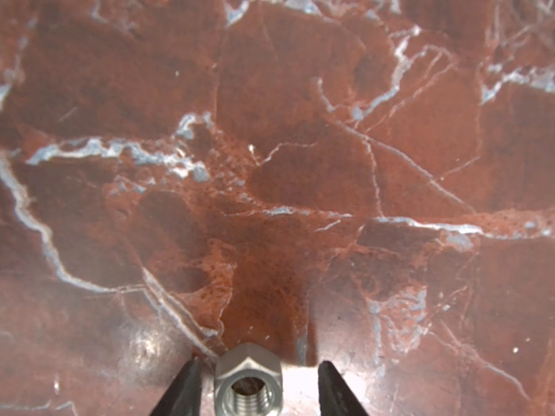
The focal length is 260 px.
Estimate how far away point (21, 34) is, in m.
0.08
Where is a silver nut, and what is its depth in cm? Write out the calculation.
Position in the image: (249, 368)
Edge pixels: (214, 387), (282, 387)
Apparent size = 282 - 214 = 68 px
Physical size ~ 2.3 cm
Distance = focal length * physical size / apparent size = 260 * 2.3 / 68 = 8.8 cm
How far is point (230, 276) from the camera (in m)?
0.09
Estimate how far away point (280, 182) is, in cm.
8.9
